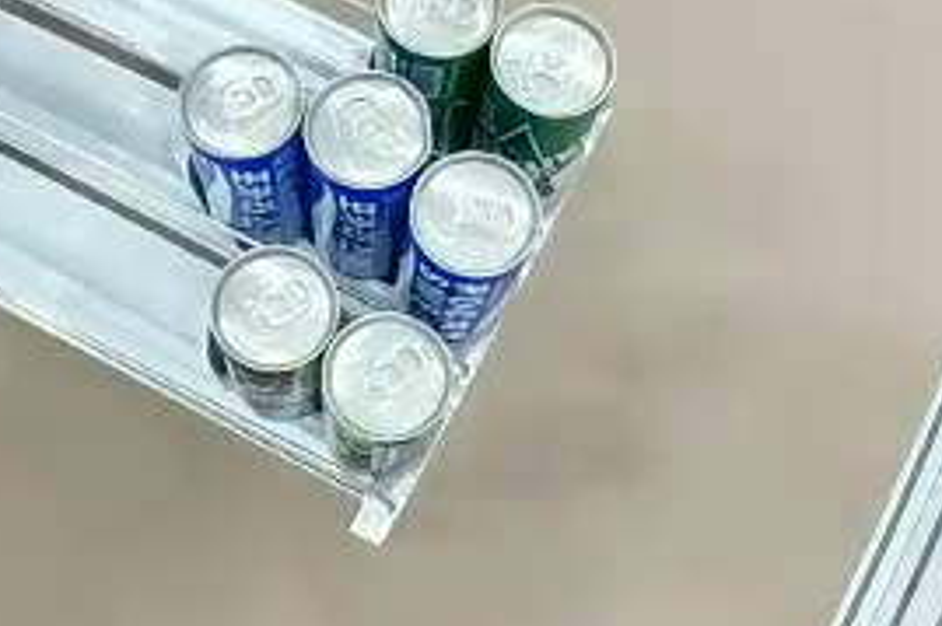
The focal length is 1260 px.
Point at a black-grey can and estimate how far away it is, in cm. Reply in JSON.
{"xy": [439, 1], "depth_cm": 50.2}
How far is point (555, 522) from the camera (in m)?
0.601
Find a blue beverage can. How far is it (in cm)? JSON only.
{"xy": [369, 134], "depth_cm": 49.2}
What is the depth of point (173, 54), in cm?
64.8
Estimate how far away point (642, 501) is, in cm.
60.1
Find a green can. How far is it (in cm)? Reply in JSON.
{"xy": [548, 89], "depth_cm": 49.1}
